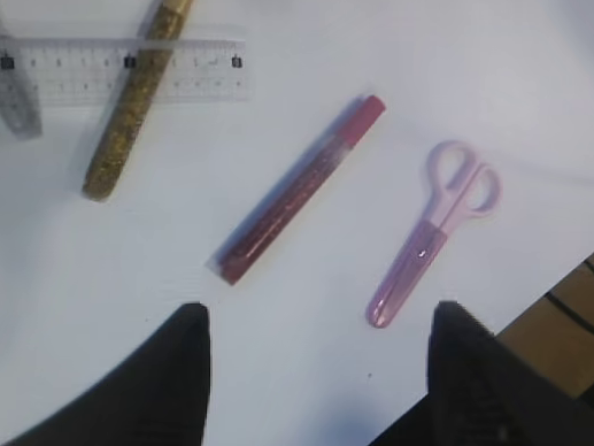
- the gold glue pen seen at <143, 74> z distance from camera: 26 centimeters
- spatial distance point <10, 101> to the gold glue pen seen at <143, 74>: 6 centimeters
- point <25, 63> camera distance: 25 centimeters
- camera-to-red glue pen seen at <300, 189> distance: 30 centimeters
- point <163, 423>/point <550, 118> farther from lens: point <550, 118>
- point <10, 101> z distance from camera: 25 centimeters
